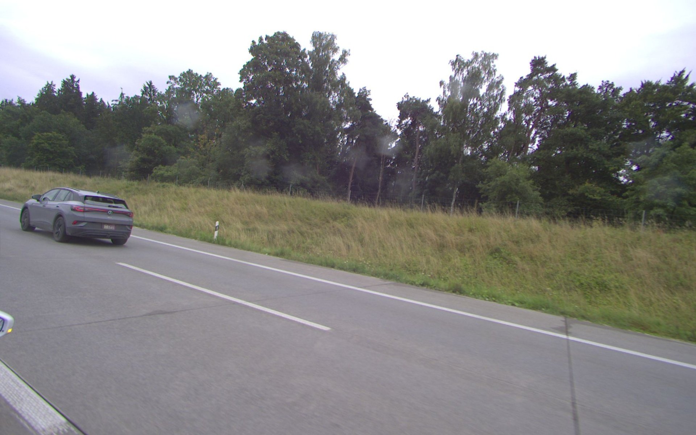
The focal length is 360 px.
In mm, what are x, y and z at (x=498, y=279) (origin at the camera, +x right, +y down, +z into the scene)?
(6059, 2062, 14575)

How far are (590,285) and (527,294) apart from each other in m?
4.12

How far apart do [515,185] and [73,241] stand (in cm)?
2586

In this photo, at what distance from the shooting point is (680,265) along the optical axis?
44.4 ft

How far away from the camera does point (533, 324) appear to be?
7.93 metres

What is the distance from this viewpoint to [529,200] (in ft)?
86.5

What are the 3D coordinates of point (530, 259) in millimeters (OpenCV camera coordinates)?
(7885, 1365, 15559)

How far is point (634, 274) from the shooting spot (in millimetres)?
13371

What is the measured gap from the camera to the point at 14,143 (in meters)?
70.1

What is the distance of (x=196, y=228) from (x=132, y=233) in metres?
14.9

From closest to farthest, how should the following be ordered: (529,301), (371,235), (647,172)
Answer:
(529,301) → (371,235) → (647,172)

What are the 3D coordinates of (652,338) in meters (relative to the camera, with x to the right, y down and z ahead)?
(7.02, 2.47, 8.30)

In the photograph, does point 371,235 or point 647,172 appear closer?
point 371,235

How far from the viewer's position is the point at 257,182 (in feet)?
118

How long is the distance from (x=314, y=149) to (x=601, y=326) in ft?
126

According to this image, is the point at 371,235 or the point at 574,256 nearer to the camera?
the point at 574,256

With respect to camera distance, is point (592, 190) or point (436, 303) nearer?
point (436, 303)

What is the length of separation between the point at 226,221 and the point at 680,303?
75.2 feet

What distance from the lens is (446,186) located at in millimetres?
43564

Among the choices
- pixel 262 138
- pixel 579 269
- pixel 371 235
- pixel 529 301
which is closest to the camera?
pixel 529 301

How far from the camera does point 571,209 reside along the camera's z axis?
32.9m

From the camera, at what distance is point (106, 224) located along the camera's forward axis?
955 cm

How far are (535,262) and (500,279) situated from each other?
2059mm
